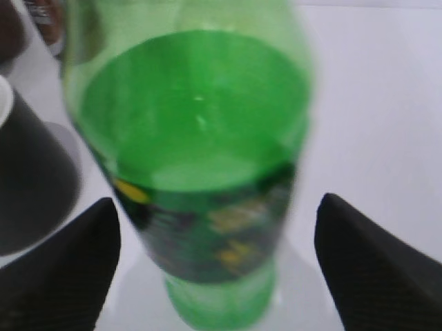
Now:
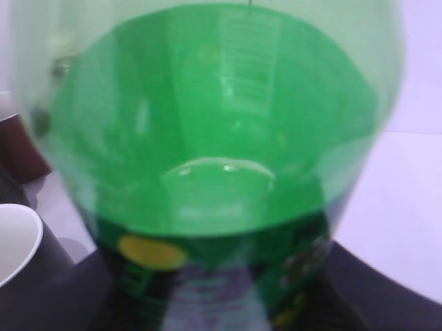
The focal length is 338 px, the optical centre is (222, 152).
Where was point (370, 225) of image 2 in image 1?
[414, 104]
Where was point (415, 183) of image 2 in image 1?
out of view
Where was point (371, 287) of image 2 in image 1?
on the gripper
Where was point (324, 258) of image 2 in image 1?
on the gripper
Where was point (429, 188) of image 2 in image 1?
out of view
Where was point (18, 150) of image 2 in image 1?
out of view
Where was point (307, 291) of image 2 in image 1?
on the gripper
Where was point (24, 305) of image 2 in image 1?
on the gripper
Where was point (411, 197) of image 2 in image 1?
out of view
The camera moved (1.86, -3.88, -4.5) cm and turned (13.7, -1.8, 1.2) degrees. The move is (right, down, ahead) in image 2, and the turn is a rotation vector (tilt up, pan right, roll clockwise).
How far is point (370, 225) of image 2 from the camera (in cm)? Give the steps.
In image 1: (414, 104)
Lens distortion: small
Corrected for the turn = (414, 104) rotated by (-13.7, 1.8, -1.2) degrees = (427, 181)
Disparity in x = 427 − 370 = 57 px
Pixels from centre = 427 − 222 = 205 px
Depth = (focal length × move right − pixels from centre × move ahead) ÷ disparity = (338 × 1.86 − 205 × (-4.5)) ÷ 57 = (628.68 − (-922.5)) ÷ 57 = 1551.18 ÷ 57 = 27.2 cm
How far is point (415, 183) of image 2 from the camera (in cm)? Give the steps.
In image 1: out of view, so can't triangulate
Depth by eye ≈ 30.9 cm
